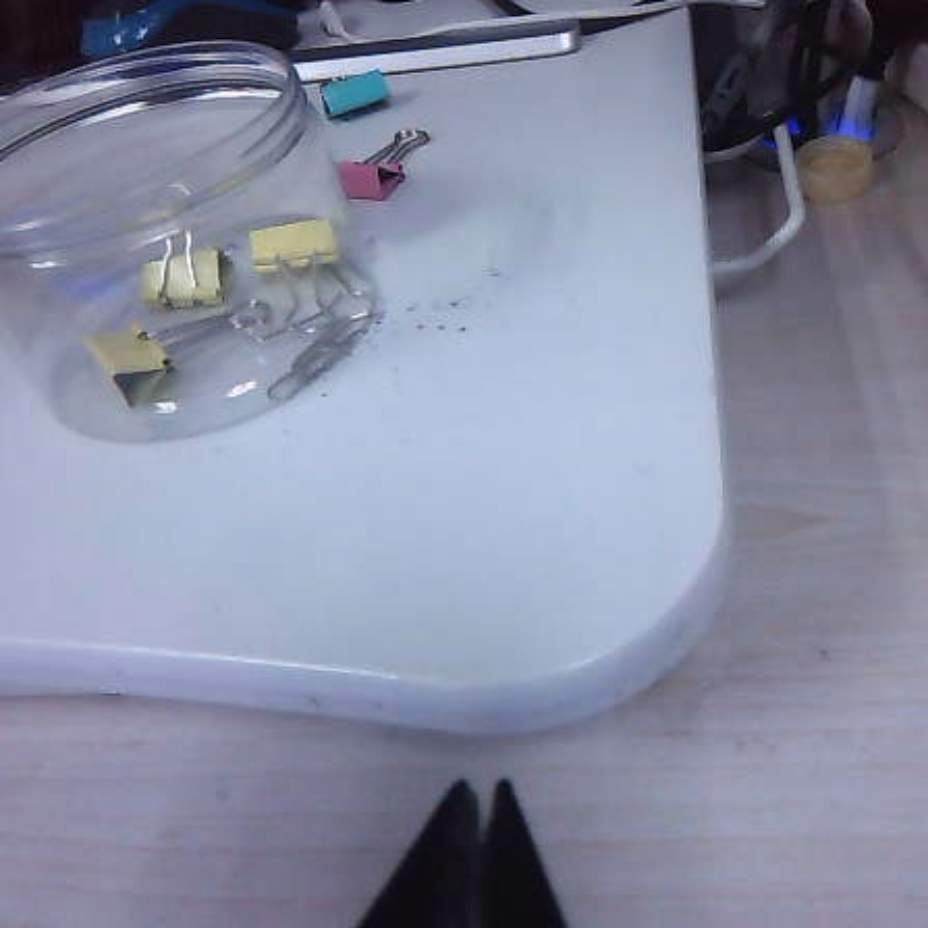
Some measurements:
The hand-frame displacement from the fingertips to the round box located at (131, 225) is 0.10 metres to the left, 0.00 metres up and 0.15 metres forward.
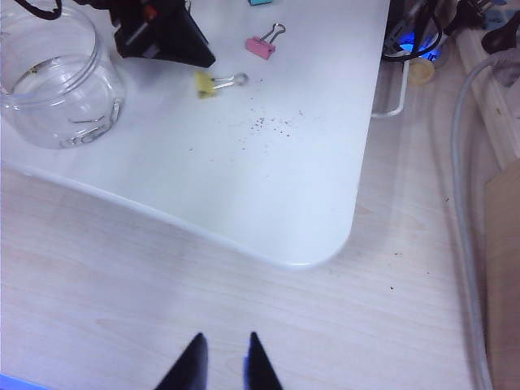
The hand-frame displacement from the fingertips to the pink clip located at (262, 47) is 0.00 metres to the right, 0.01 metres up and 0.32 metres forward.
